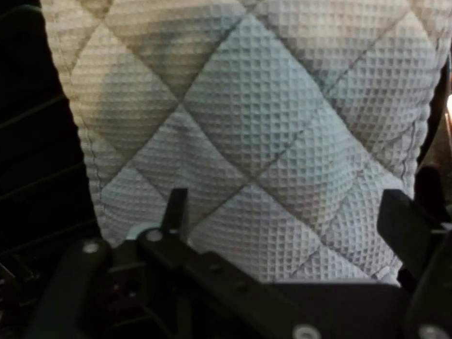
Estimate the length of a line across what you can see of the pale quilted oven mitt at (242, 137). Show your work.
Real span ≈ 18.2 cm
Opposite edges: (78, 137), (425, 137)
Span in the image = 425 - 78 = 347 px
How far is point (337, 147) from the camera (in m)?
0.164
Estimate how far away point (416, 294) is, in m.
0.081
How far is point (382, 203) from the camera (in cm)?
15.8
